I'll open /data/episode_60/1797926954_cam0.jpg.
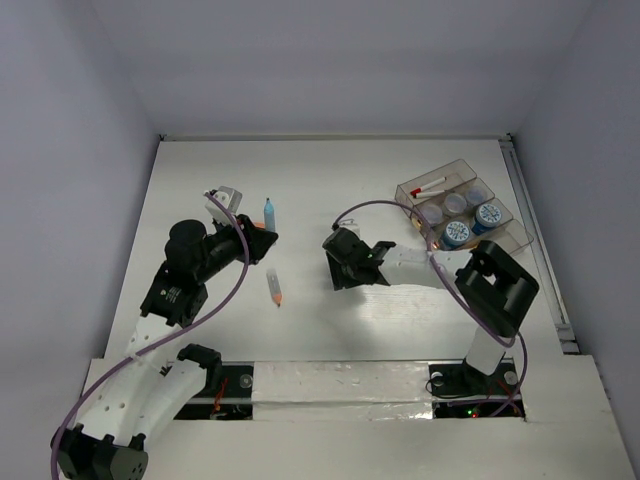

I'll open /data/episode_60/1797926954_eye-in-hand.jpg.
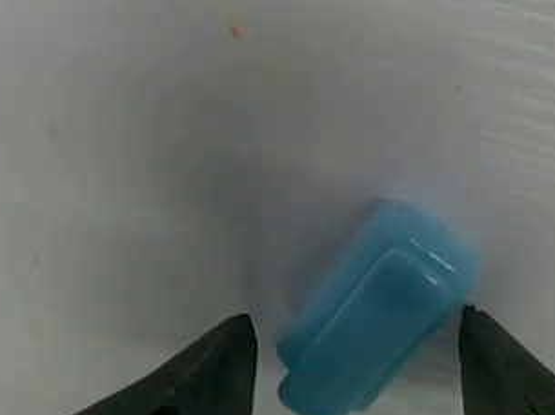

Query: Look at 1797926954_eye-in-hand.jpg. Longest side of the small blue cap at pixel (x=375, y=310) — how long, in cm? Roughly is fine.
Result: Physically, the small blue cap at pixel (x=375, y=310) is about 5 centimetres in length.
